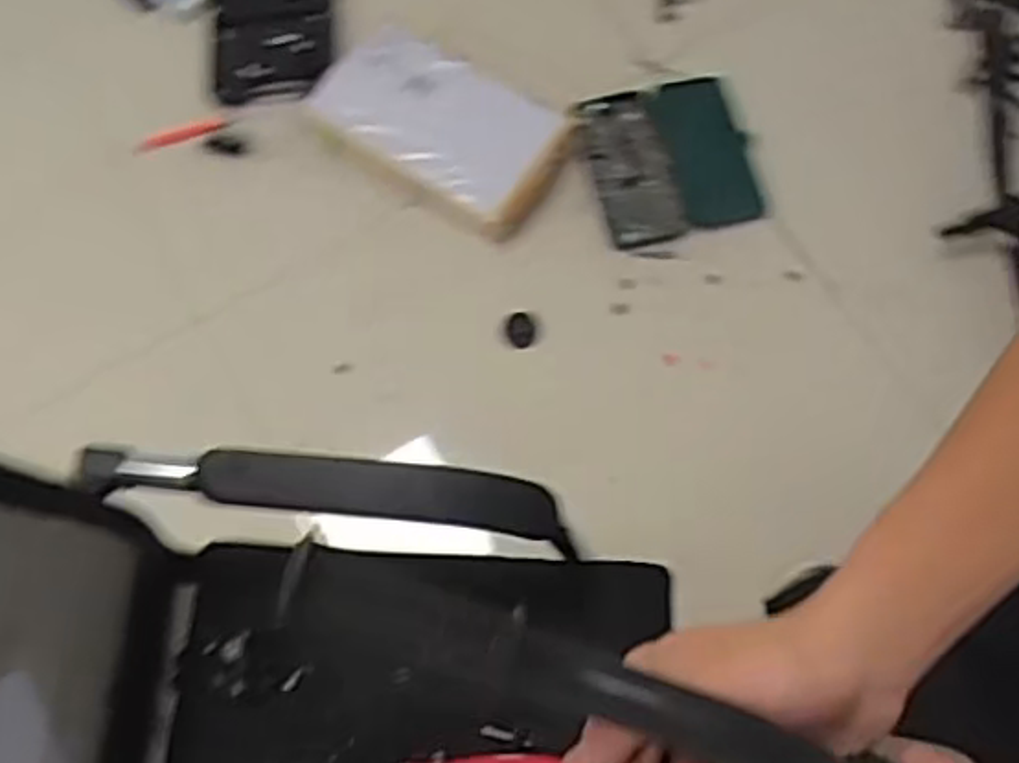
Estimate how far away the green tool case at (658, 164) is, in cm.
161.6
